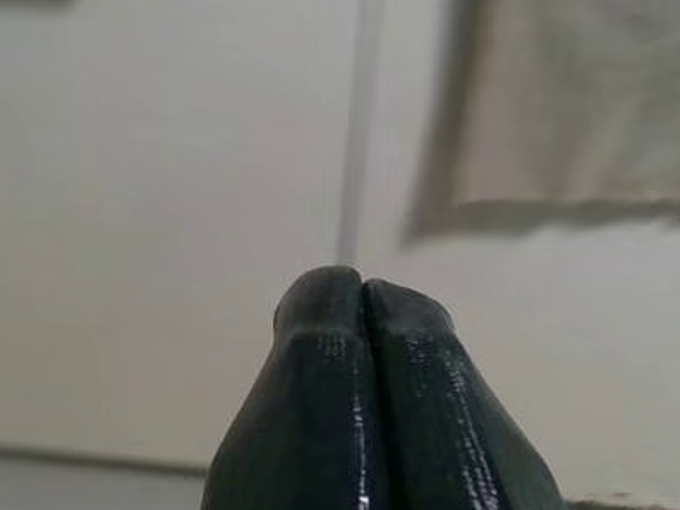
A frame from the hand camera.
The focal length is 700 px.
Estimate how far from the lens the surface at (x=352, y=174) is. In mm, please. Number only.
592
Depth check: which is nearer the camera, the surface at (x=454, y=21) or the surface at (x=421, y=461)?
surface at (x=421, y=461)
Estimate how far the surface at (x=421, y=461) lies from the surface at (x=454, y=21) in the physical scene. In mm, please. Number only.
483
